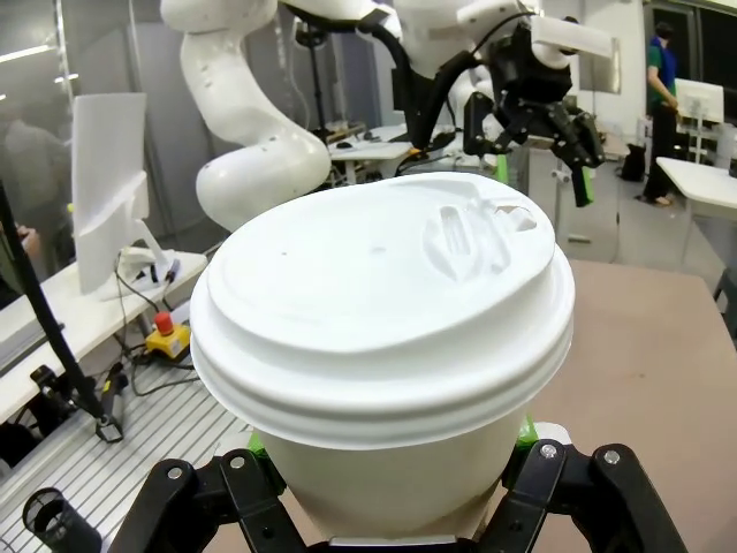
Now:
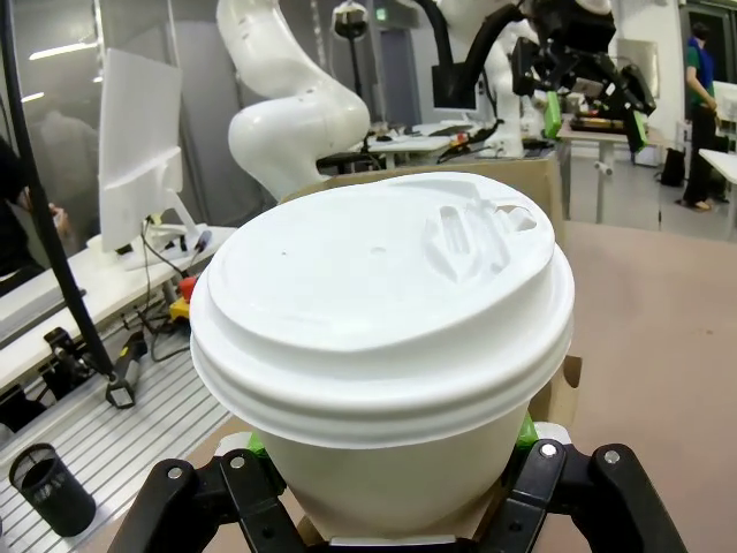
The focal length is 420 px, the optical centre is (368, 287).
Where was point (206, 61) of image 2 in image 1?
[167, 66]
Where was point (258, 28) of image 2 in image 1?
[222, 76]
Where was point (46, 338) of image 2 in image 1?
[33, 376]
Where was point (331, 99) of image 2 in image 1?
[293, 147]
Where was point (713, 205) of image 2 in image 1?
[673, 200]
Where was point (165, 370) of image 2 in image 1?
[147, 403]
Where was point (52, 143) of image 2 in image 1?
[16, 151]
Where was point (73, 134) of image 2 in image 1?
[36, 141]
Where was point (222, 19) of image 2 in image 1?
[186, 62]
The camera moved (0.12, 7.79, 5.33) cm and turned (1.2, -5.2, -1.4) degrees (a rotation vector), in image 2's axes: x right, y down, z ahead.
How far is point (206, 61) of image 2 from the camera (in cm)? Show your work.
Same point in image 1: (167, 66)
Lens distortion: too large to triangulate
Estimated depth ~ 274.7 cm
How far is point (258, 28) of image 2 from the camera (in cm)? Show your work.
Same point in image 1: (222, 76)
Lens distortion: too large to triangulate
Estimated depth ~ 56.4 cm
